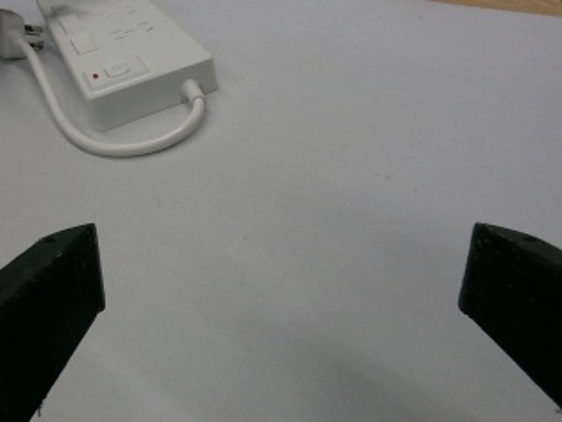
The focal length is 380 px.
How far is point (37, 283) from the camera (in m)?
0.070
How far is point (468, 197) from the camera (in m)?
0.181
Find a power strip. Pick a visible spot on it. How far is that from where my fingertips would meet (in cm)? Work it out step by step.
Where the fingertips would meet: at (275, 240), depth ~ 11.2 cm
Power strip: at (132, 57), depth ~ 25.6 cm
Ahead = object depth - fingertip depth = 25.6 - 11.2 = 14.4 cm
Right of the fingertips ~ -8.4 cm
Down from the fingertips ~ -11.2 cm
Total distance = sqrt(ahead**2 + right**2 + down**2) = sqrt(14.4**2 + (-8.4)**2 + (-11.2)**2) = 20.1 cm
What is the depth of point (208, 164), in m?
0.213
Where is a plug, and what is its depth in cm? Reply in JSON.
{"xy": [9, 27], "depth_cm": 30.7}
